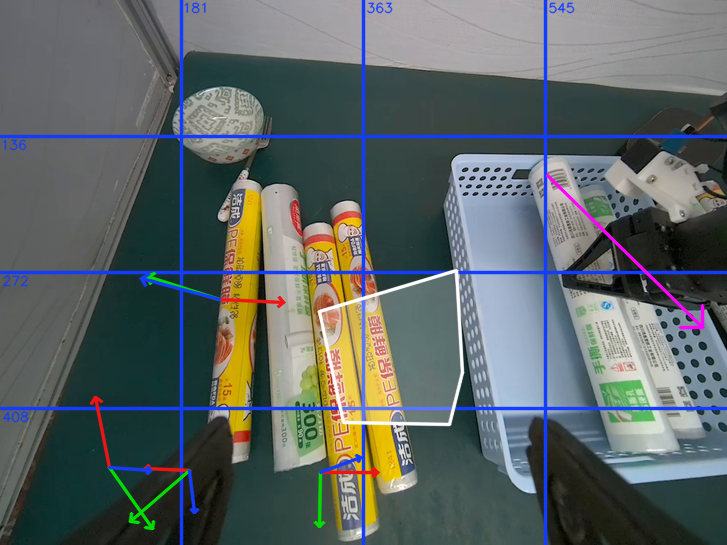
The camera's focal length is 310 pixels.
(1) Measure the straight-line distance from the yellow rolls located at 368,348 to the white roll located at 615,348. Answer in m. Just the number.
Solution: 0.253
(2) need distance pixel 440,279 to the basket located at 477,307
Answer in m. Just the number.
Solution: 0.099
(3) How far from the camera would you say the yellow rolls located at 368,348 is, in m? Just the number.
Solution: 0.327
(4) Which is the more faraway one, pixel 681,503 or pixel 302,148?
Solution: pixel 302,148
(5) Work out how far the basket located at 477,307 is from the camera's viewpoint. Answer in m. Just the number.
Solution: 0.301
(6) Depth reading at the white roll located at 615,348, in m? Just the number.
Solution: 0.293
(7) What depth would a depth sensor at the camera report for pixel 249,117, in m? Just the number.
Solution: 0.476
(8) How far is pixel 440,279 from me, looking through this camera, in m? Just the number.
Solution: 0.396
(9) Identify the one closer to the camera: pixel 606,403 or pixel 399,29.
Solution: pixel 606,403
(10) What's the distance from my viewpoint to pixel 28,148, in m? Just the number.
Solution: 0.364
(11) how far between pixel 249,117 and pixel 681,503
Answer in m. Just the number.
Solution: 0.701
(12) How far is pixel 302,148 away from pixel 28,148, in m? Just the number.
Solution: 0.304
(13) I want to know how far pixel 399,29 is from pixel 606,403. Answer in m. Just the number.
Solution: 0.588
